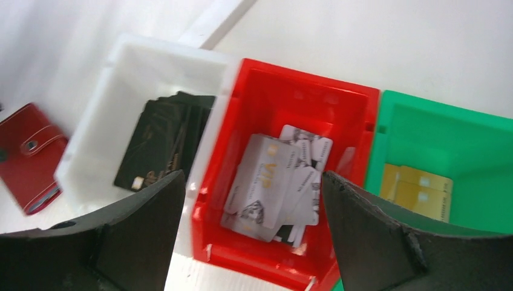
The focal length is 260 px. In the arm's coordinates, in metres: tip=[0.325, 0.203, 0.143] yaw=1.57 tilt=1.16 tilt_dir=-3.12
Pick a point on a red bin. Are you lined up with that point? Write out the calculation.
Red bin: at (339, 103)
Spot straight below the gripper: (260, 194)
Gap right in the picture ≈ 0.073 m
Gap up in the picture ≈ 0.077 m
Picture right, in the arm's axes = (cos(yaw), sin(yaw)) = (cos(1.57), sin(1.57)) = (0.001, 1.000)
Picture up, in the arm's axes = (-sin(yaw), cos(yaw)) = (-1.000, 0.001)
Move = gap right * picture right + gap up * picture up = 0.073 * (0.001, 1.000) + 0.077 * (-1.000, 0.001) = (-0.077, 0.073) m
Target = tip + move = (0.325, 0.203) + (-0.077, 0.073) = (0.248, 0.276) m
Length of the move = sqrt((-0.077)^2 + 0.073^2) = 0.106 m
Lined up (within 0.02 m)? 0.106 >= 0.02, so no
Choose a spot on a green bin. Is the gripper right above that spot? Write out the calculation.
Green bin: at (423, 115)
Spot straight below the gripper: (260, 194)
Gap right in the picture ≈ 0.139 m
Gap up in the picture ≈ 0.059 m
Picture right, in the arm's axes = (cos(yaw), sin(yaw)) = (cos(1.57), sin(1.57)) = (0.001, 1.000)
Picture up, in the arm's axes = (-sin(yaw), cos(yaw)) = (-1.000, 0.001)
Move = gap right * picture right + gap up * picture up = 0.139 * (0.001, 1.000) + 0.059 * (-1.000, 0.001) = (-0.059, 0.139) m
Target = tip + move = (0.325, 0.203) + (-0.059, 0.139) = (0.266, 0.342) m
Length of the move = sqrt((-0.059)^2 + 0.139^2) = 0.151 m
Lined up (within 0.02 m)? 0.151 >= 0.02, so no
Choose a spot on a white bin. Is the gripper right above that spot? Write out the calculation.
White bin: at (97, 115)
Spot straight below the gripper: (260, 194)
Gap right in the picture ≈ -0.142 m
Gap up in the picture ≈ 0.063 m
Picture right, in the arm's axes = (cos(yaw), sin(yaw)) = (cos(1.57), sin(1.57)) = (0.001, 1.000)
Picture up, in the arm's axes = (-sin(yaw), cos(yaw)) = (-1.000, 0.001)
Move = gap right * picture right + gap up * picture up = -0.142 * (0.001, 1.000) + 0.063 * (-1.000, 0.001) = (-0.063, -0.142) m
Target = tip + move = (0.325, 0.203) + (-0.063, -0.142) = (0.262, 0.061) m
Length of the move = sqrt((-0.063)^2 + (-0.142)^2) = 0.155 m
Lined up (within 0.02 m)? 0.155 >= 0.02, so no
